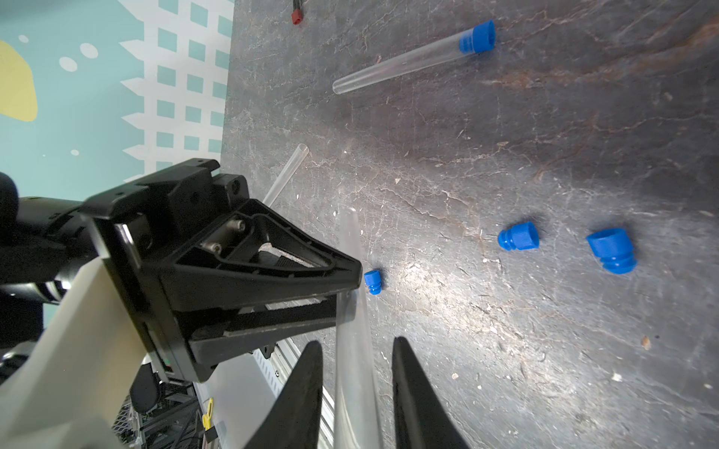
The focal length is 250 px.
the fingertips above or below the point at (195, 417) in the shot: Above
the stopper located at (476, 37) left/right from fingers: Right by 8 centimeters
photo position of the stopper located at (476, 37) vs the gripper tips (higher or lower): Higher
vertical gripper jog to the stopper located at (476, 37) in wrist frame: Up by 11 centimeters
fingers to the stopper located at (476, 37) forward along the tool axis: 14 centimeters
